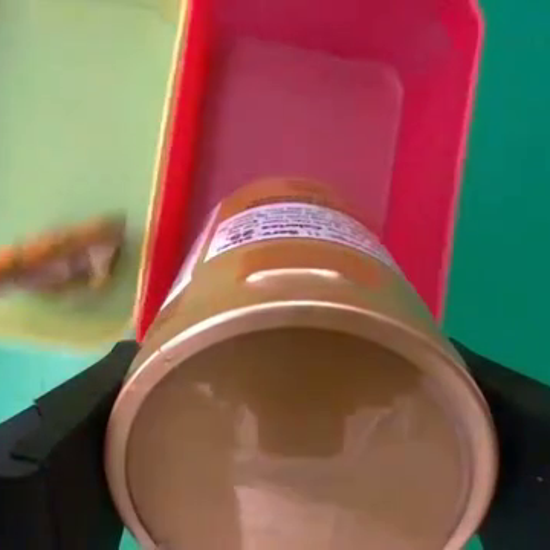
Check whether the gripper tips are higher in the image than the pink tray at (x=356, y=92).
No.

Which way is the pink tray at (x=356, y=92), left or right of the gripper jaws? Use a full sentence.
Measured against the claw, the pink tray at (x=356, y=92) lies right.

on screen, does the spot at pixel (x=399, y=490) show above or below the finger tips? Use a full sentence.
The spot at pixel (x=399, y=490) appears below the finger tips in the image.

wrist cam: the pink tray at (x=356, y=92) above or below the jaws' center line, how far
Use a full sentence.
In the eye-in-hand camera, the up/down gap between the gripper's aim and the pink tray at (x=356, y=92) is 0.06m up.

